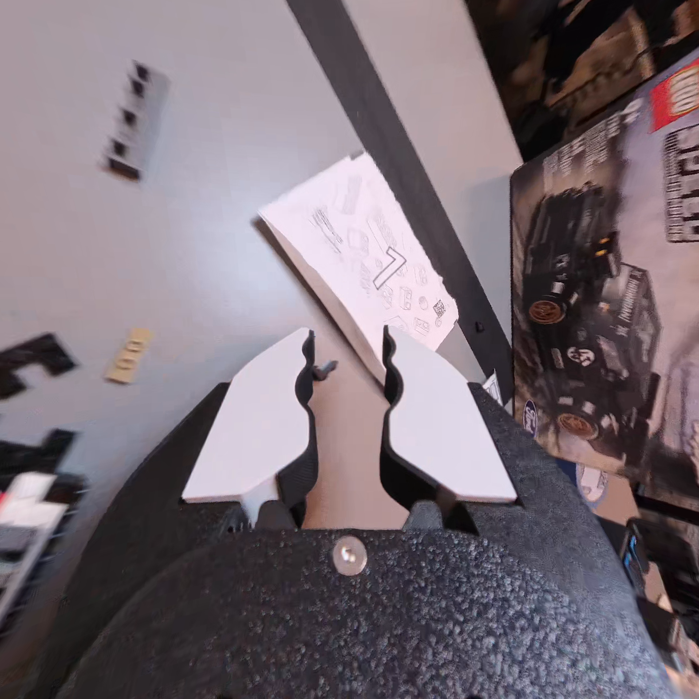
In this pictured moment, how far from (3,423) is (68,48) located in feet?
0.507

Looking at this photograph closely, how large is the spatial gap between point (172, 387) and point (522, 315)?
28.0 centimetres

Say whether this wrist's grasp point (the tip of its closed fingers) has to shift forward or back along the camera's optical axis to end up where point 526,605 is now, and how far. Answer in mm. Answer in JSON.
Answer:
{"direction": "back", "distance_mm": 100}

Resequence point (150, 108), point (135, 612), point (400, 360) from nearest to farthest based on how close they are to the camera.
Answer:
point (135, 612) < point (400, 360) < point (150, 108)

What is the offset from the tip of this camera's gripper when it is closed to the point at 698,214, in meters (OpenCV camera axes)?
(0.204, -0.070, 0.027)

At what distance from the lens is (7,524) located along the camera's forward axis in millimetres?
100

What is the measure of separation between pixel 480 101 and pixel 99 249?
327mm

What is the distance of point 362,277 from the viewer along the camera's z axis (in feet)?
0.604

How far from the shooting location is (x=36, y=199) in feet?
0.381

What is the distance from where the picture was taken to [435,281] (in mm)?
222

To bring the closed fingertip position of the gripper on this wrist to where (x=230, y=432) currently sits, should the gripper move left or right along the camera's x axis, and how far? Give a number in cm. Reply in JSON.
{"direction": "left", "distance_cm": 3.1}

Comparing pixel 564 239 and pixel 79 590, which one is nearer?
pixel 79 590

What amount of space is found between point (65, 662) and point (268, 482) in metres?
0.036

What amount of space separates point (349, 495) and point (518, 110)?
2.134 metres

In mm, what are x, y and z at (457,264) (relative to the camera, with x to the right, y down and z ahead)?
(90, -71, 244)

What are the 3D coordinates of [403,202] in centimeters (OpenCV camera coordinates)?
(4.0, -10.9, 21.6)

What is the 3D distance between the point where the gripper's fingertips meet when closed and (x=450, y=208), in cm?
16.9

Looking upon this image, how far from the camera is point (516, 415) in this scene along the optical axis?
27.2cm

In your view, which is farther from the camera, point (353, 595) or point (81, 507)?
point (81, 507)

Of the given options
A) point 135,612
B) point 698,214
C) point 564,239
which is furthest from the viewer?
point 564,239

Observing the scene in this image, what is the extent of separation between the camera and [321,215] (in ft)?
0.581

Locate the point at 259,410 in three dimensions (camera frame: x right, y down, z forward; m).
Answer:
(-0.026, 0.017, 0.084)

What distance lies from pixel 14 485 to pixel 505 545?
6.07 inches

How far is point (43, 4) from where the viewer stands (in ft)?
0.392

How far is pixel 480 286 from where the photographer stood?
0.850 feet

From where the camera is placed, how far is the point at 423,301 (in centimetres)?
21.5

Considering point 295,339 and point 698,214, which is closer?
point 295,339
